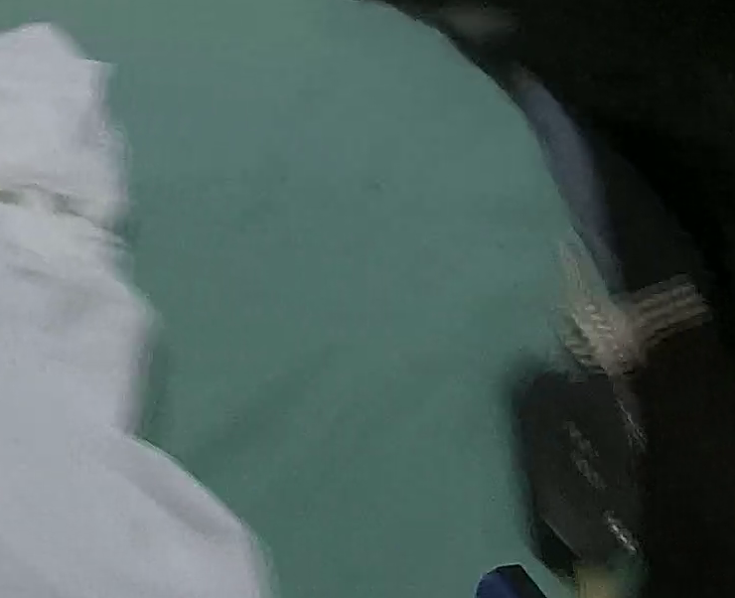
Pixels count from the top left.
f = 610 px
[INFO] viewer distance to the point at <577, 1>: 25 cm
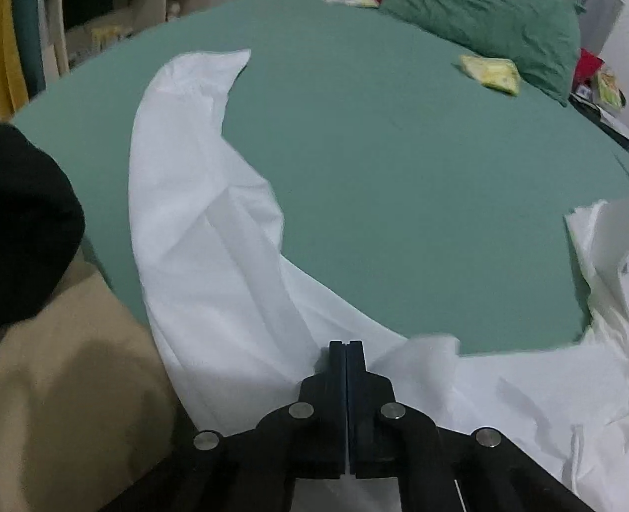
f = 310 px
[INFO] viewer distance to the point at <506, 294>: 15 cm
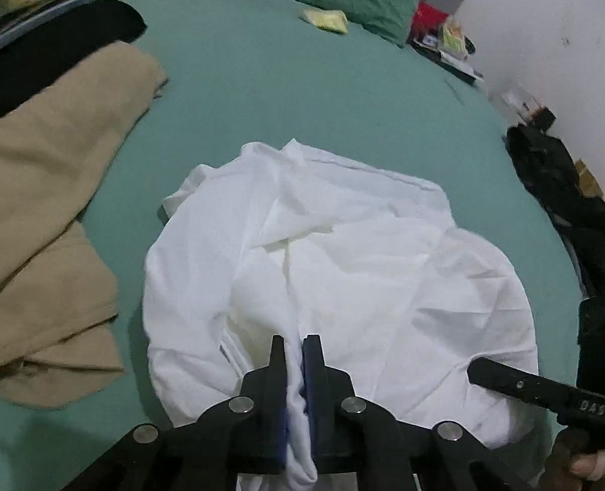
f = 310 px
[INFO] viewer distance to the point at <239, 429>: 6 cm
